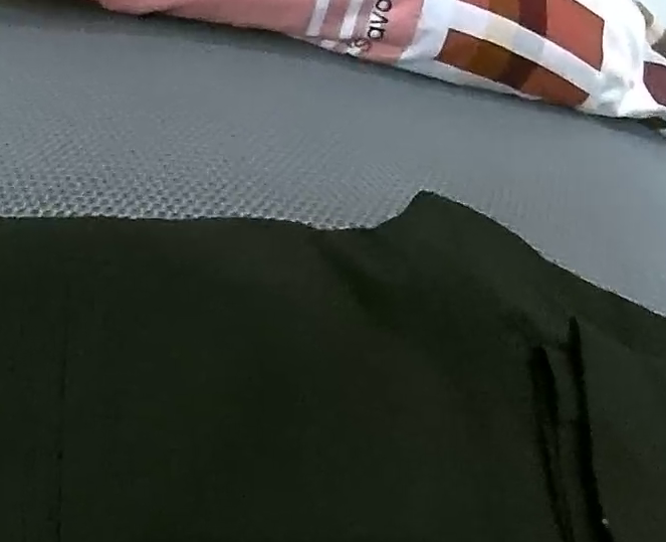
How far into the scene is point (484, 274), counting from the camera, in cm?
25.8 centimetres.

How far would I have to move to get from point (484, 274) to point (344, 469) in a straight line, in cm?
11.8 centimetres.

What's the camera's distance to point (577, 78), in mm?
493 millimetres.

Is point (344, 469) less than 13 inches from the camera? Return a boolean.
True

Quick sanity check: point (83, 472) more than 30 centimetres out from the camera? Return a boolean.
False

